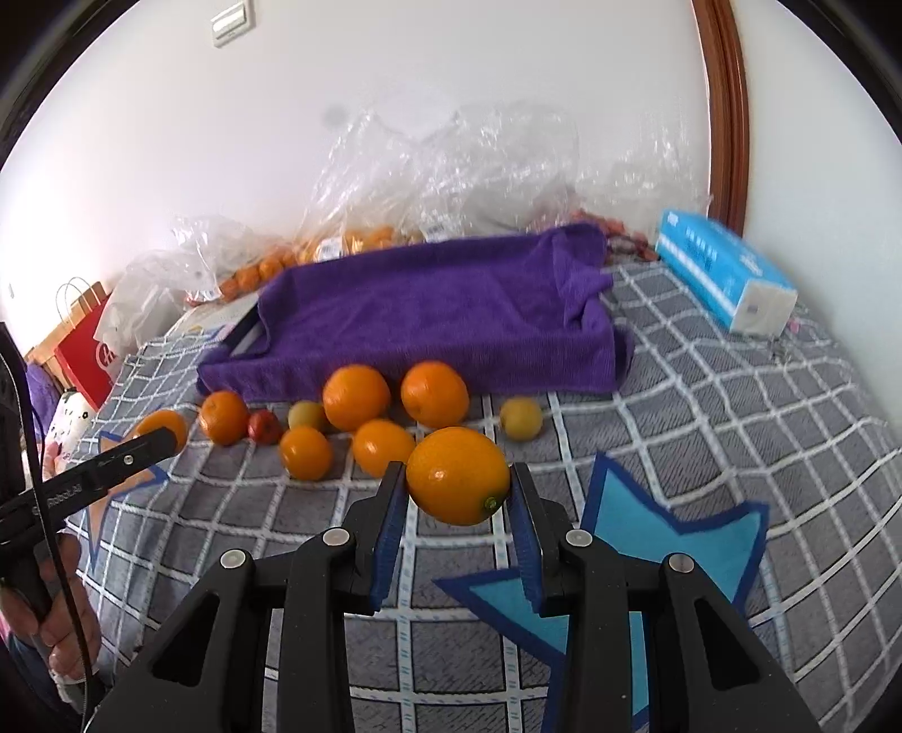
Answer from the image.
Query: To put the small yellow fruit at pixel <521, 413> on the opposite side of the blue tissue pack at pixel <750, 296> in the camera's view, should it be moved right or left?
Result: right
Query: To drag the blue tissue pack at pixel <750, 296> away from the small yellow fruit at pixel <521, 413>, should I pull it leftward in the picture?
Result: no
